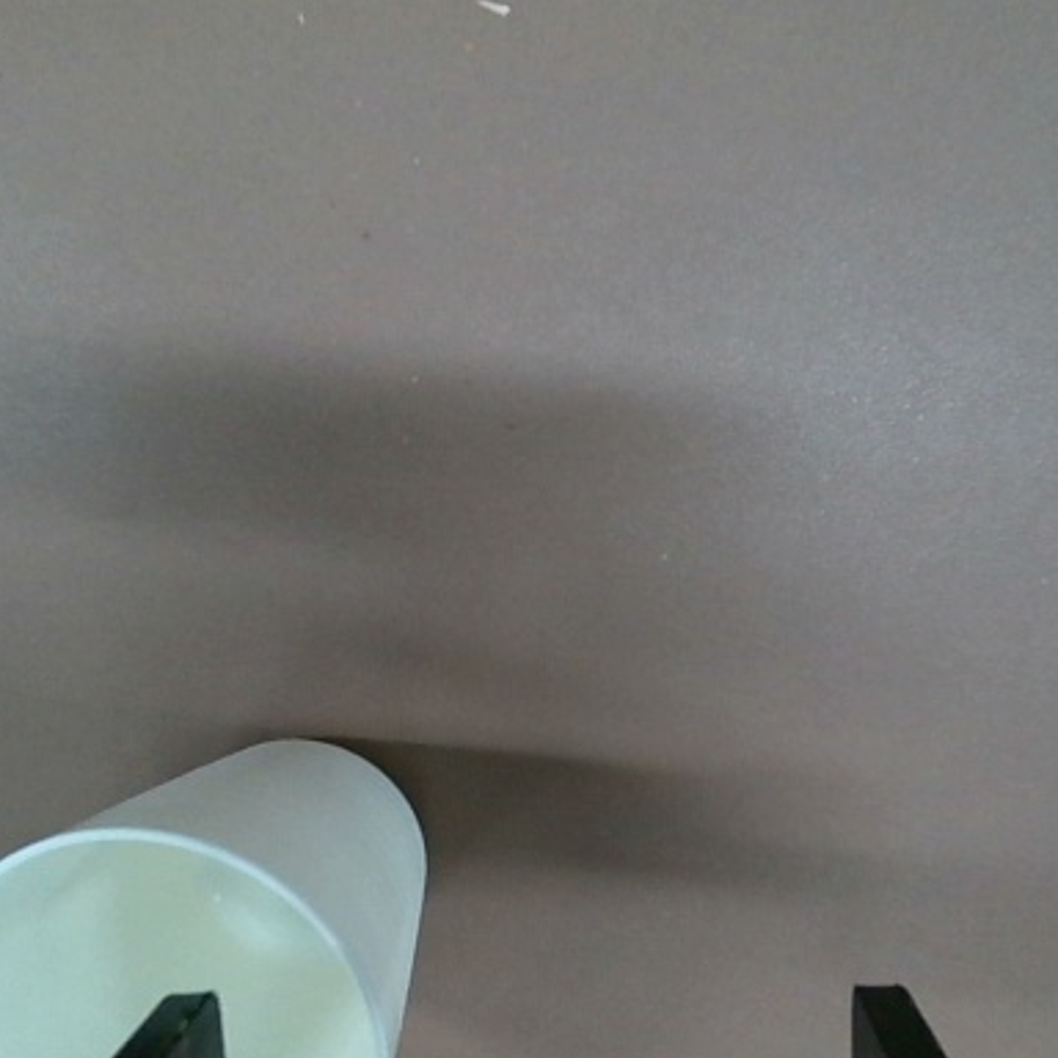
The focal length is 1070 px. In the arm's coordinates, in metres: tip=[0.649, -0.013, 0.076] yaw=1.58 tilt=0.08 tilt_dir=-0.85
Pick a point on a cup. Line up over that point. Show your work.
Cup: pixel (312, 836)
Going straight down, the gripper lands at: (576, 823)
Gap right in the image: about -0.042 m
Gap up in the image: about 0.018 m
Image right, in the arm's axes = (cos(yaw), sin(yaw)) = (cos(1.58), sin(1.58)) = (-0.009, 1.000)
Image up, in the arm's axes = (-sin(yaw), cos(yaw)) = (-1.000, -0.009)
Move = gap right * image right + gap up * image up = -0.042 * (-0.009, 1.000) + 0.018 * (-1.000, -0.009) = (-0.018, -0.042) m
Target = tip + move = (0.649, -0.013) + (-0.018, -0.042) = (0.631, -0.055) m
Distance to move = sqrt((-0.018)^2 + (-0.042)^2) = 0.046 m
Lined up already (within 0.02 m)? 0.046 >= 0.02, so no
